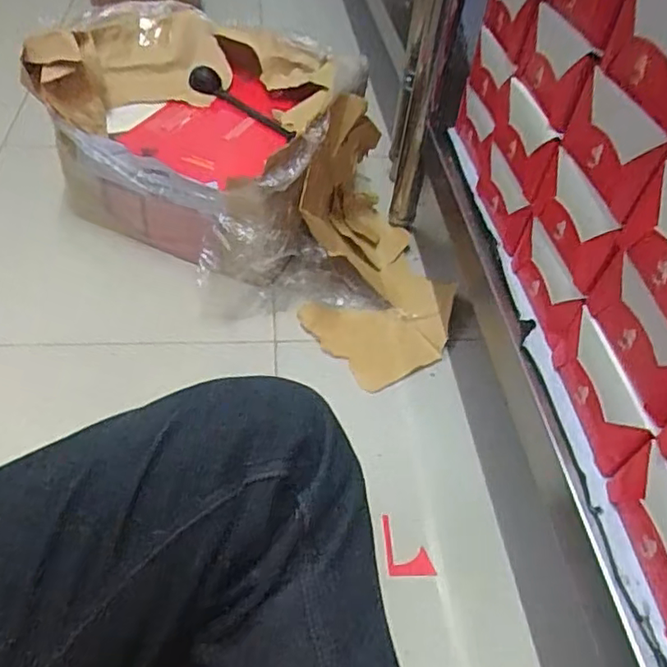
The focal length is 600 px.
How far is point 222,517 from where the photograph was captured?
39.7cm

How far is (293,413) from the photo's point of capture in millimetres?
413

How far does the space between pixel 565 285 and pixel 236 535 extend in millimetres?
303

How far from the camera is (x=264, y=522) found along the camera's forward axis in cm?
39.6

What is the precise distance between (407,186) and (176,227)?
12.43 inches

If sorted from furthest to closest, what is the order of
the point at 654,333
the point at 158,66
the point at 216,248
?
the point at 158,66 → the point at 216,248 → the point at 654,333

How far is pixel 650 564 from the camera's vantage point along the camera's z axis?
36.3 cm

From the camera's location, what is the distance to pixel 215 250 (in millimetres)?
694

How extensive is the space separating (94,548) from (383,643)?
0.197 metres

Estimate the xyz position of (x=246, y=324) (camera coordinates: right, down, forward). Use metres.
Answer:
(-0.102, -0.011, 0.705)

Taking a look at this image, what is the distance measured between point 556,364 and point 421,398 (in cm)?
20.2

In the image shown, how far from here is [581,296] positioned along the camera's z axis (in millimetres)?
450

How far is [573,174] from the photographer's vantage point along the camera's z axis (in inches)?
17.84

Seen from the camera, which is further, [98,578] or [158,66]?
[158,66]

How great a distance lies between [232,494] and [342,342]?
326mm

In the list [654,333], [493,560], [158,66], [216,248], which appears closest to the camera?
[654,333]

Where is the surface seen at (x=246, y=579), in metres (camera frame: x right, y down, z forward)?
(-0.056, 0.158, 0.388)

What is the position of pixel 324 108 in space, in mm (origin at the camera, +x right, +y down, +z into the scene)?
(-11, -263, 707)

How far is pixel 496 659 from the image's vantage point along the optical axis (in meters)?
0.493

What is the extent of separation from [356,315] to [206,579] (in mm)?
402

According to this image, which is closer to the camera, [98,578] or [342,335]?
[98,578]

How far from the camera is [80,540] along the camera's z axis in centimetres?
39.5

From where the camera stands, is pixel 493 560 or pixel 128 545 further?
pixel 493 560
